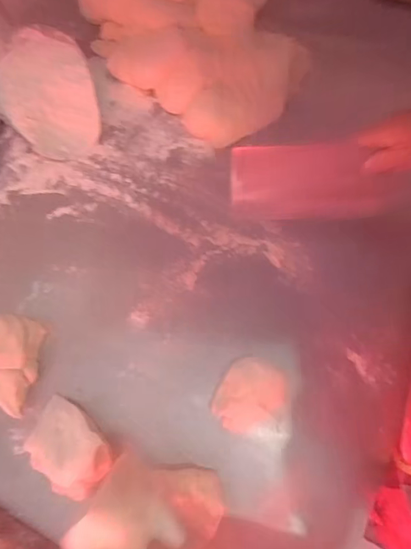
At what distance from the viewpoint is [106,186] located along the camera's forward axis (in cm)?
60.8

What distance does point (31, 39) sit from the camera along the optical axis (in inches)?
24.59

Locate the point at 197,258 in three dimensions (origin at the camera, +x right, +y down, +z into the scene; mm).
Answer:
(-10, -23, 568)

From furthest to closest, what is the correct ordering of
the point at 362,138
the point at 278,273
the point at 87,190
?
1. the point at 87,190
2. the point at 278,273
3. the point at 362,138

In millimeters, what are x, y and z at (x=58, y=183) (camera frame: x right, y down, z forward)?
(-206, -130, 615)

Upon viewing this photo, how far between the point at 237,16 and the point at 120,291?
43.6 cm

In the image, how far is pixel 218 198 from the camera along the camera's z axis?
58.6 cm

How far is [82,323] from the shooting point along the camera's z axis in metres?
0.55

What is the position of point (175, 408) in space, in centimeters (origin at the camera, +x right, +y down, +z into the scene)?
(-3.4, 15.3, 52.2)

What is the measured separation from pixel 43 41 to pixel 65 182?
215 millimetres

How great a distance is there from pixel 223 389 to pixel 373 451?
178mm

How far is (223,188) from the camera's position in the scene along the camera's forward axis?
0.59 m

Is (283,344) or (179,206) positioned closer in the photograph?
(283,344)

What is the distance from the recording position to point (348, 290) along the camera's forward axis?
545 mm

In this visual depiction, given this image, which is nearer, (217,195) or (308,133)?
(217,195)

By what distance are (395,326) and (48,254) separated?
45.1 cm

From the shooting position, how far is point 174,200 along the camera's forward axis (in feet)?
1.97

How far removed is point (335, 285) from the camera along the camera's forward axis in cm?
54.7

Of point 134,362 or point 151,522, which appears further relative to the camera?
point 134,362

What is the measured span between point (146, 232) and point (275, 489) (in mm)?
342

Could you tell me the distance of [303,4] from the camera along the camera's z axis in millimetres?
656

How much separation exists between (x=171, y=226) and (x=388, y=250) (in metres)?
0.28

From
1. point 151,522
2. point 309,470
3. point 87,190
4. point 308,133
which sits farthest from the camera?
point 308,133
